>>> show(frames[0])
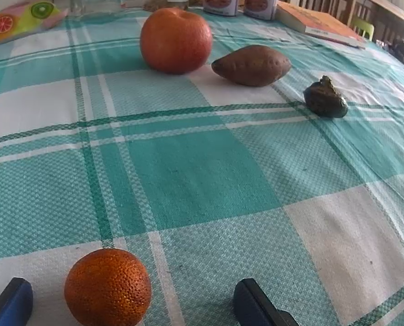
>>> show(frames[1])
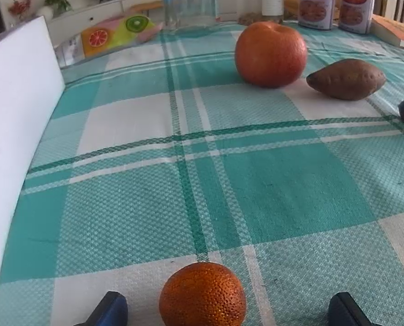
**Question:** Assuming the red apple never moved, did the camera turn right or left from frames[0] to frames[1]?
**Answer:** left

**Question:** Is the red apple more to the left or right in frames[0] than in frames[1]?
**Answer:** left

